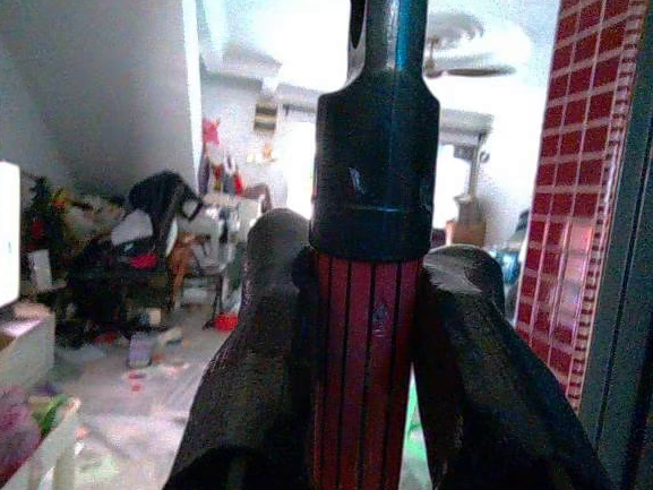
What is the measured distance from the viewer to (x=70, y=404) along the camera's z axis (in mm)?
1163

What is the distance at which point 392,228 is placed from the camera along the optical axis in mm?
78

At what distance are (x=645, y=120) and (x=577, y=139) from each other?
10.2 cm

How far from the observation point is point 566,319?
732mm

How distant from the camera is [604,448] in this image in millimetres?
701

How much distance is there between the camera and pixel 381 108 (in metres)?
0.074

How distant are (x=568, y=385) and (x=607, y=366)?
6.5 centimetres

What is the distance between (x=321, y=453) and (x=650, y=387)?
793 millimetres

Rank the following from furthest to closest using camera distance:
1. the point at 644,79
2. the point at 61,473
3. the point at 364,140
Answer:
the point at 61,473
the point at 644,79
the point at 364,140

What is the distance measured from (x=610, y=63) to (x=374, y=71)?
810 millimetres

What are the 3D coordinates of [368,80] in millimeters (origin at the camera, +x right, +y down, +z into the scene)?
(7, -26, 74)

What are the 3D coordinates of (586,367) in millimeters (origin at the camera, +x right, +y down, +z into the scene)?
(395, 186, 691)

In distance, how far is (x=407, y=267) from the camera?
0.083m

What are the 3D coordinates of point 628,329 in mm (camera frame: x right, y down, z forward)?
(447, 126, 672)

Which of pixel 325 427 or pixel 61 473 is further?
pixel 61 473

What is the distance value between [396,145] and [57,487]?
4.636 ft

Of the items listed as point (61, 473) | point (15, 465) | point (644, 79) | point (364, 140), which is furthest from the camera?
point (61, 473)

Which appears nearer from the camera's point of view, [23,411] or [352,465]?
[352,465]

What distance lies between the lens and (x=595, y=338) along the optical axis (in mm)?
686

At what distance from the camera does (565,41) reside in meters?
0.812

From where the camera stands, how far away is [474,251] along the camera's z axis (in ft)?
0.343

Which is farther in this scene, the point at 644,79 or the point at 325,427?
the point at 644,79

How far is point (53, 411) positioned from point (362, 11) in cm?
129.2
